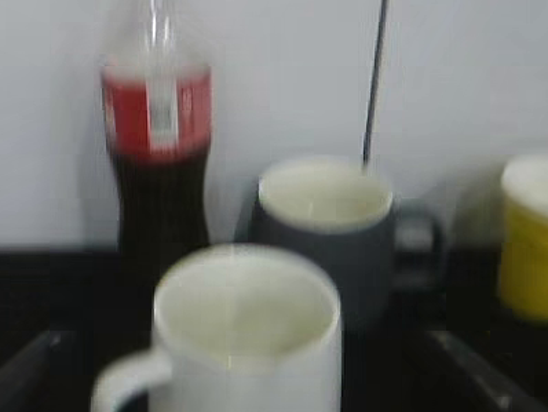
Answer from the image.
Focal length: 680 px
Let me know the depth of pixel (x=494, y=166). Report lengths in cm. Leave out the unit.
46.8
pixel (x=108, y=243) or pixel (x=263, y=290) nearer to camera
pixel (x=263, y=290)
Say the depth of pixel (x=444, y=266). Report lengths in cm. Leave out the unit.
41.9
Estimate depth: pixel (x=211, y=228). Report lengths in cm. Leave out the unit.
47.2
Depth order question: does pixel (x=2, y=197) come after pixel (x=223, y=317) going away from the camera? Return a boolean.
True
